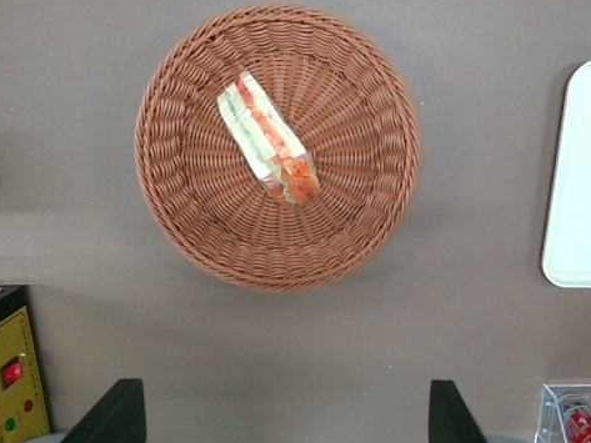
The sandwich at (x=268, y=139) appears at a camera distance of 44.4 centimetres.
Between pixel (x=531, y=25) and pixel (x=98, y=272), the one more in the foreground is pixel (x=531, y=25).
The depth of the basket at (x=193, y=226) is 54.6 centimetres.
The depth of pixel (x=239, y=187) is 55.8 centimetres.
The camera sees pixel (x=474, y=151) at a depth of 54.8 centimetres.
